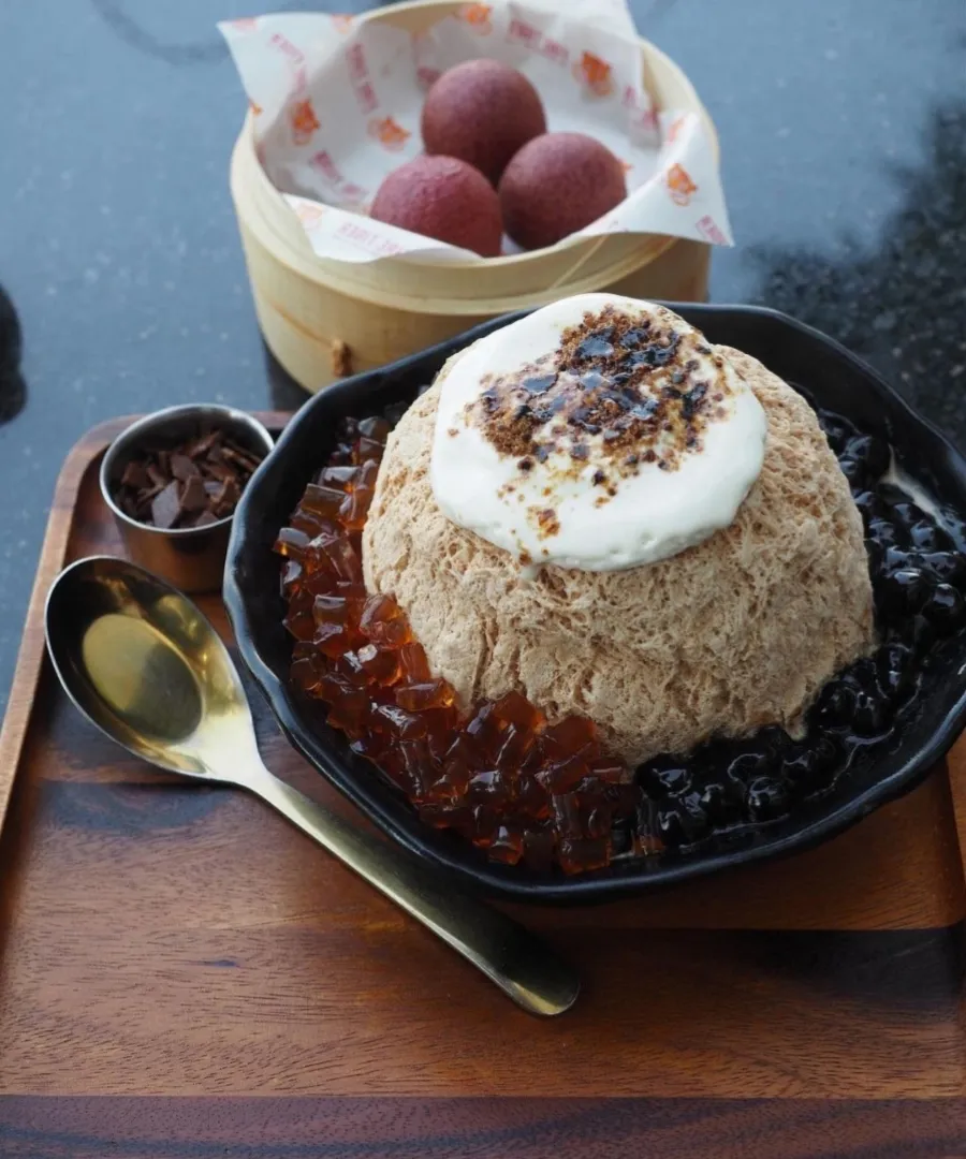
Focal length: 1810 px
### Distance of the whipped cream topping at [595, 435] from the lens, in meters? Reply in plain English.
The camera sees the whipped cream topping at [595, 435] at a depth of 0.458 meters.

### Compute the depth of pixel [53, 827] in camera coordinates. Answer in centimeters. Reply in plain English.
Looking through the camera, pixel [53, 827] is about 51.6 centimeters away.

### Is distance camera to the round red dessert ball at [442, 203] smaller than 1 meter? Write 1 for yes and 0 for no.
1

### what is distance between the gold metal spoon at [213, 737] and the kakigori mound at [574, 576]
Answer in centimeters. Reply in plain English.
Between the gold metal spoon at [213, 737] and the kakigori mound at [574, 576], the distance is 13.2 centimeters.

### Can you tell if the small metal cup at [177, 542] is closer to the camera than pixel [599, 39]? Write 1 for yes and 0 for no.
1

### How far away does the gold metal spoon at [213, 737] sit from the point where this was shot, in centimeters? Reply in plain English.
The camera sees the gold metal spoon at [213, 737] at a depth of 52.7 centimeters.

